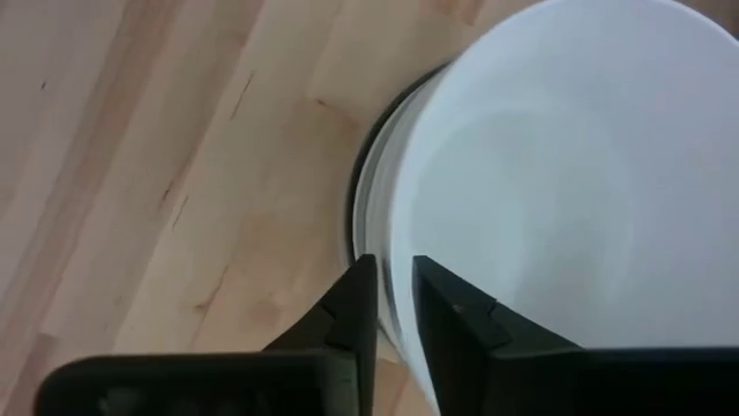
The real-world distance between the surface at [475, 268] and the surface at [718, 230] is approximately 0.095 meters.
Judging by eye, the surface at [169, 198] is 0.235 meters from the camera.
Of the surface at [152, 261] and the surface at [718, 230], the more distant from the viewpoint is the surface at [152, 261].
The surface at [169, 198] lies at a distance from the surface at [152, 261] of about 0.041 meters.
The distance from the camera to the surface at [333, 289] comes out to 0.081 meters.
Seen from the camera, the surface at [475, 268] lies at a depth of 0.167 meters.
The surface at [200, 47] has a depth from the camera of 0.236 meters.
